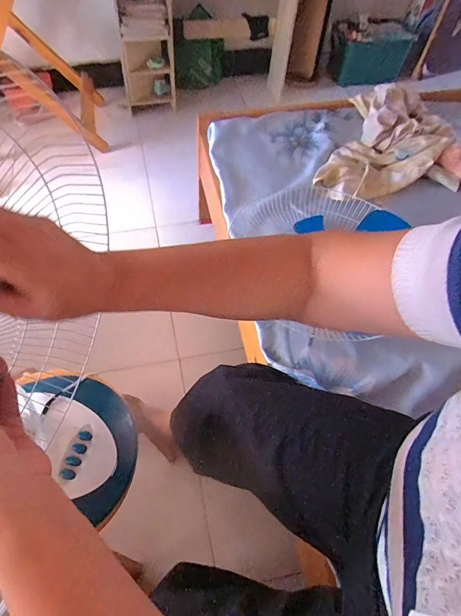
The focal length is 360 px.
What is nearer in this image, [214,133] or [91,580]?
[91,580]

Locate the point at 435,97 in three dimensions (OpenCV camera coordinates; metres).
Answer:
(0.612, -0.633, 1.180)

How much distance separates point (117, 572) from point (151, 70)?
2.006 metres

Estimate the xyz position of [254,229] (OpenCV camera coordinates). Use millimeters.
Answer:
(51, -185, 877)

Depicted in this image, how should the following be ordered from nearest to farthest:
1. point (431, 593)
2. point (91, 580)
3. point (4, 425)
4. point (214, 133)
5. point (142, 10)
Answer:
point (91, 580)
point (431, 593)
point (4, 425)
point (214, 133)
point (142, 10)

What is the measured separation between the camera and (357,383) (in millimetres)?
693

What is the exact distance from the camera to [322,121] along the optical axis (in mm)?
1144

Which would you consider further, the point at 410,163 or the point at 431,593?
the point at 410,163

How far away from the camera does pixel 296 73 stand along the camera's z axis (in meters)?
1.990

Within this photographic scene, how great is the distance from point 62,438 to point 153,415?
44.9 cm

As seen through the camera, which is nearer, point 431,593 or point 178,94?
point 431,593

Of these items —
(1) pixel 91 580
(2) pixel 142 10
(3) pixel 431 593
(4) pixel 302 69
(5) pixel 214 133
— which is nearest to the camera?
(1) pixel 91 580

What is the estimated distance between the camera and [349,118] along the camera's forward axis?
3.784 ft

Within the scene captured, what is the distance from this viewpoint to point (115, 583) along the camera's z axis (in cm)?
23.0

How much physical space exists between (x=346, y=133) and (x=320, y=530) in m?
1.034

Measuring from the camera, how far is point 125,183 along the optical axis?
166.7cm

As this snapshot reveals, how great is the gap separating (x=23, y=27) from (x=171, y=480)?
193.8 cm

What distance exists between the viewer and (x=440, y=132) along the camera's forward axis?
41.88 inches

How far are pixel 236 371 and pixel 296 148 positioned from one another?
73.4 cm

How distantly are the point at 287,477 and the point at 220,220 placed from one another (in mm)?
741

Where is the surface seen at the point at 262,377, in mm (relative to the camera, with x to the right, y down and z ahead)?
(54, 128, 666)

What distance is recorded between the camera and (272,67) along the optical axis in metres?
2.014

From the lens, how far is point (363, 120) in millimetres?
1162
